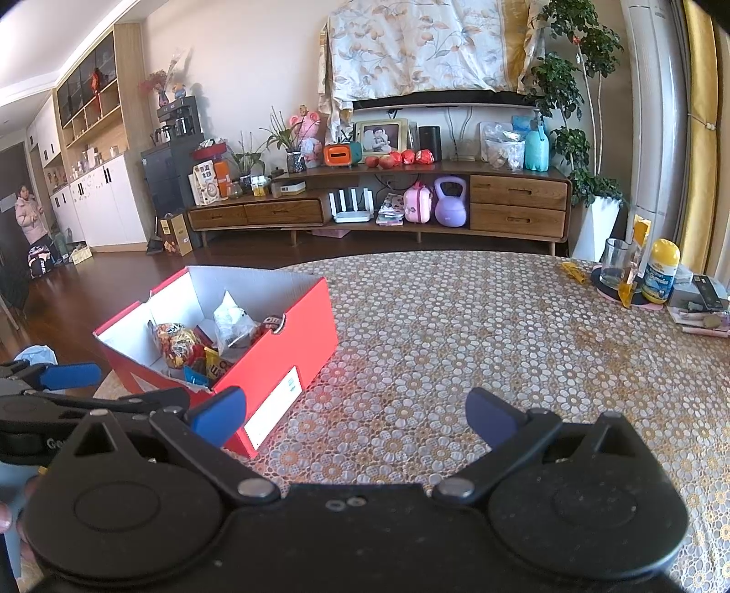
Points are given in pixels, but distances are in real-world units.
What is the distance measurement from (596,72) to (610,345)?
1.60 metres

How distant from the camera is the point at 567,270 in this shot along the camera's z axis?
0.57 meters

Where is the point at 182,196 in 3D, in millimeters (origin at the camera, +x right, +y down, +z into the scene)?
(-1335, -871, 2255)

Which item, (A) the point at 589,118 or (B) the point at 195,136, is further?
(B) the point at 195,136

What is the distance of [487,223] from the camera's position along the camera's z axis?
160.4 cm

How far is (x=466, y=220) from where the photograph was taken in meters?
1.67

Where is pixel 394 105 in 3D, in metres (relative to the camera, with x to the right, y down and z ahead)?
(0.212, -1.172, 1.687)

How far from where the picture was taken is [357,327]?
505 millimetres

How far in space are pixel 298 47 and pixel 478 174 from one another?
1.41 meters

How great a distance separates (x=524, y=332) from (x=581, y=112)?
1.54 m

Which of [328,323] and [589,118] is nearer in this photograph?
[328,323]

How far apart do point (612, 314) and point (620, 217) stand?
56.73 inches

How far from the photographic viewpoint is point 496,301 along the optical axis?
0.52 metres

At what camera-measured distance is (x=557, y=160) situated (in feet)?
4.80

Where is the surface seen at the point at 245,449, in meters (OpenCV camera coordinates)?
(-0.113, 0.139, 0.311)

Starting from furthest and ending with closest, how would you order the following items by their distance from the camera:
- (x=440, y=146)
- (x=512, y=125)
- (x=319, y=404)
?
(x=440, y=146) > (x=512, y=125) > (x=319, y=404)

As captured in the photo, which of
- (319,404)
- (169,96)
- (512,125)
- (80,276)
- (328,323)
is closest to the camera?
(319,404)

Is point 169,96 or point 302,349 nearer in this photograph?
point 302,349

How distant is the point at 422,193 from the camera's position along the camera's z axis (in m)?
1.69

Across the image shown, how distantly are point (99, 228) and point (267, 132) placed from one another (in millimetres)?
2412

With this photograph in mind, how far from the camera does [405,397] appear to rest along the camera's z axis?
1.232 feet

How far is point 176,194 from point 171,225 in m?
0.25

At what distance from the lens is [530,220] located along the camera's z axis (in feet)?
4.92
